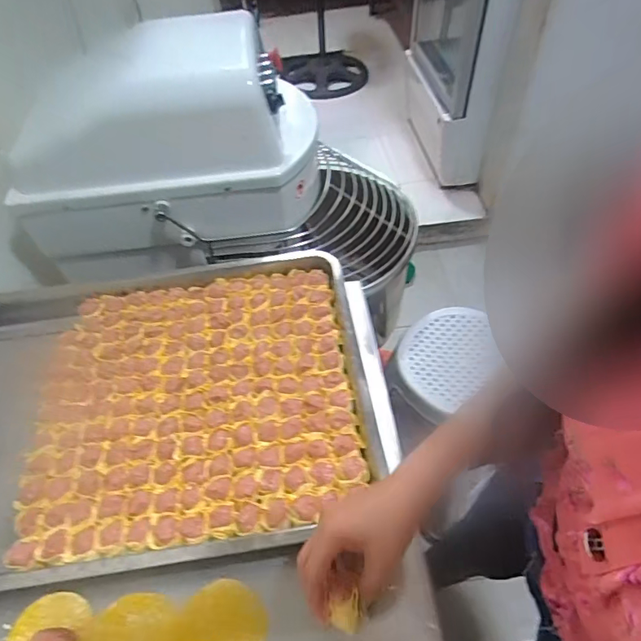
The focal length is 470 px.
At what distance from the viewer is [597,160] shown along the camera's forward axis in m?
1.48

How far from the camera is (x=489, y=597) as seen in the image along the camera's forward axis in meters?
1.05

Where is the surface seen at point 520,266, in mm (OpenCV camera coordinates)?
(727, -196, 1713)

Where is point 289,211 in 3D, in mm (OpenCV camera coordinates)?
(-55, -194, 834)

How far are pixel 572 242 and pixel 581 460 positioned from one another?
1.60 m

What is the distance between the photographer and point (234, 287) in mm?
672

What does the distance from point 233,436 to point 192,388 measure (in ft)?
0.28

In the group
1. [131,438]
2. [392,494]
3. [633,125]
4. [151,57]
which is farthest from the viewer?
[633,125]

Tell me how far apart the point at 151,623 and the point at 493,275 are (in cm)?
158.3

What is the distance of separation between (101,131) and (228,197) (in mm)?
229

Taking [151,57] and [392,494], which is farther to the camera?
[151,57]

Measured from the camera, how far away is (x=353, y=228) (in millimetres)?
915

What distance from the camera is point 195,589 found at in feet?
1.53

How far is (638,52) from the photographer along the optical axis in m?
1.23

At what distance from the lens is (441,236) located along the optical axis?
1.81 meters

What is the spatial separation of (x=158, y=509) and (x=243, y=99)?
59.7 cm

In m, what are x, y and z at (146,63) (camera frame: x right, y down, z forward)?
(-0.252, -0.371, 0.679)

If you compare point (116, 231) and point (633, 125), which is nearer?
point (116, 231)

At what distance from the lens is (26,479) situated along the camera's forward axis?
0.52 m

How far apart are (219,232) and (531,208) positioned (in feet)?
3.87

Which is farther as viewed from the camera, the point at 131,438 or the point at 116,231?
the point at 116,231

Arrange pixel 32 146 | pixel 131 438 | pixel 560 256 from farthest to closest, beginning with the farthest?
1. pixel 560 256
2. pixel 32 146
3. pixel 131 438

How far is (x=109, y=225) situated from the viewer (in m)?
0.81
